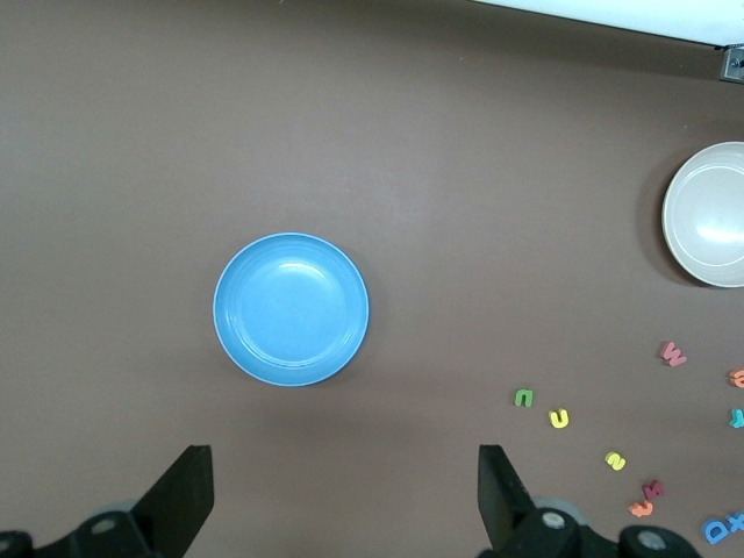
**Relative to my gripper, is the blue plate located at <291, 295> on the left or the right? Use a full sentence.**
The blue plate located at <291, 295> lies to the gripper's left.

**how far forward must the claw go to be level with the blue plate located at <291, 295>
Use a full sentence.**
The blue plate located at <291, 295> lies ahead of the gripper tips, along the gripper axis, by 43.3 cm.

